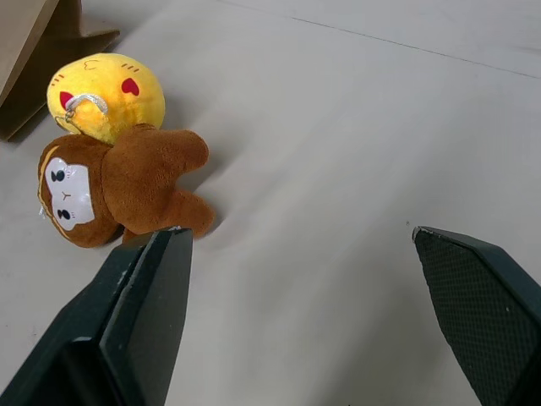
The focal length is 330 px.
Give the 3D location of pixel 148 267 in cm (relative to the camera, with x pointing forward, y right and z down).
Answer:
(6.9, -2.4, 1.3)

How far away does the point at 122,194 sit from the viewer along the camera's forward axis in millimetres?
178

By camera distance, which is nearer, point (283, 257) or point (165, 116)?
point (283, 257)

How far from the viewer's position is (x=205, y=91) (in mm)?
267

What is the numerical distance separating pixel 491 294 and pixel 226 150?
191mm

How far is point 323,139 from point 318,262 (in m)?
0.089

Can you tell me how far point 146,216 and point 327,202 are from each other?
4.09 inches

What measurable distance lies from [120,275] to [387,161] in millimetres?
182

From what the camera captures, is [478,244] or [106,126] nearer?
[478,244]

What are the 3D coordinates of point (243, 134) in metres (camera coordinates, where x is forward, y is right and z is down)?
(0.240, -0.016, -0.050)

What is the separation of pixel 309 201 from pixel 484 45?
0.190m

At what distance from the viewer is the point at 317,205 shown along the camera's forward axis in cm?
20.1

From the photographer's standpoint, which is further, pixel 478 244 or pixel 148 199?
pixel 148 199

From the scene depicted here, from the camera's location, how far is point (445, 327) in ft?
0.283

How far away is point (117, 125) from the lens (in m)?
0.208

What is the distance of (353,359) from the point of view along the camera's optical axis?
14.8 cm

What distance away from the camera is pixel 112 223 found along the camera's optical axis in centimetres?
19.3

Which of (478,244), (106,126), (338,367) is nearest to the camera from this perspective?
(478,244)

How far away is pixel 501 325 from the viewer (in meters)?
0.065

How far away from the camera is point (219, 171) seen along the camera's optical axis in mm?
227

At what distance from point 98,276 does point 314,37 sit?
0.276 metres

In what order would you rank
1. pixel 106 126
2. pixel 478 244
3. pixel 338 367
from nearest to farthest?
1. pixel 478 244
2. pixel 338 367
3. pixel 106 126

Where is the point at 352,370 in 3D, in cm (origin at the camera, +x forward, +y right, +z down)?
(14.5, 3.8, 7.3)
